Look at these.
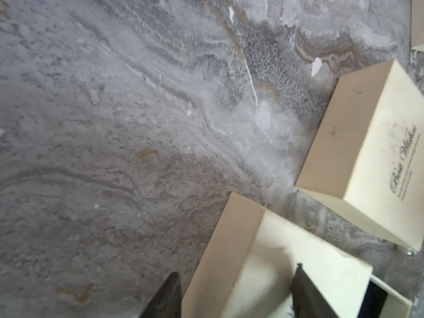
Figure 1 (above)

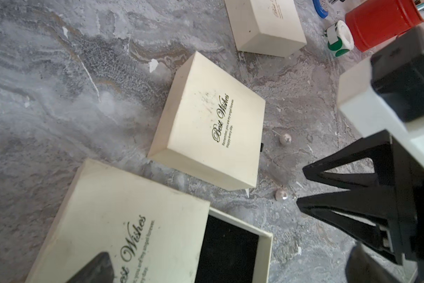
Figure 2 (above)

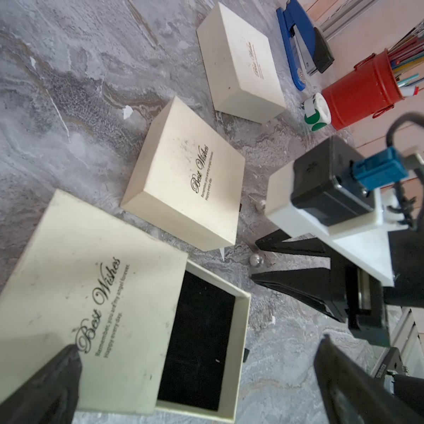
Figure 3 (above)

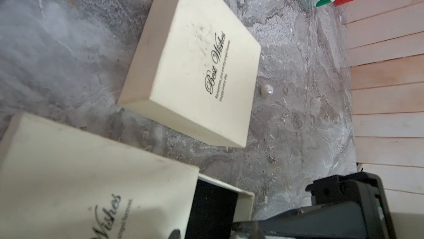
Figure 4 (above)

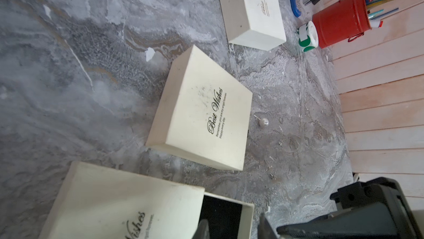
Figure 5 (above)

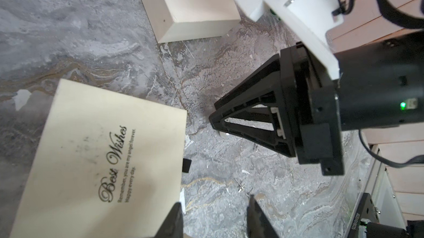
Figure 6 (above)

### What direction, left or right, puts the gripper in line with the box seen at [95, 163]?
For the box seen at [95, 163], it's left.

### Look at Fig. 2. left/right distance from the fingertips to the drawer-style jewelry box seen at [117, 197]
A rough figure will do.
For the drawer-style jewelry box seen at [117, 197]: 58 mm to the left.

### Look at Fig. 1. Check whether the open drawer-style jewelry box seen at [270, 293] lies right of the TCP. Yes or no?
yes

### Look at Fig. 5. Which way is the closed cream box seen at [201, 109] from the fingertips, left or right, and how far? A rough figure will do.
Looks like 25 mm to the left.

